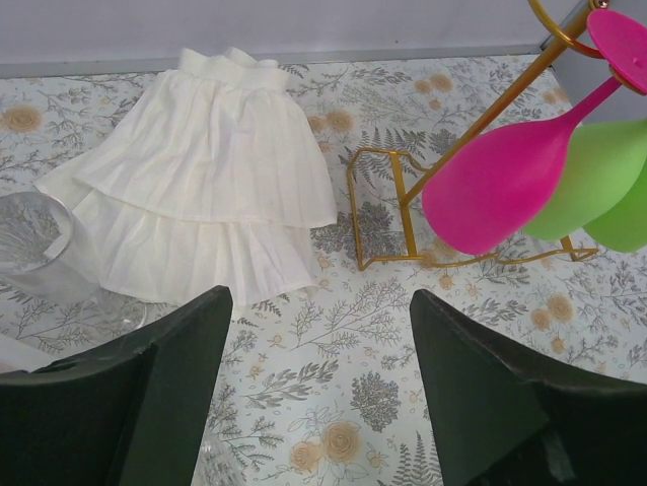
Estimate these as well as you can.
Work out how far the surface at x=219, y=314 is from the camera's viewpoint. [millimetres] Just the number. 137
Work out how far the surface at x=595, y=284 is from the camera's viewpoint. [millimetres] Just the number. 574
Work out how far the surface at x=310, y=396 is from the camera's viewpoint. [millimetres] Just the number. 425
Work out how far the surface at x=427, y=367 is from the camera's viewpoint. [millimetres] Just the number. 126
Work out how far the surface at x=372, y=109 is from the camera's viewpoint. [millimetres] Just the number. 611
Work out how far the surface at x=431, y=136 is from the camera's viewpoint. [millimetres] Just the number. 615
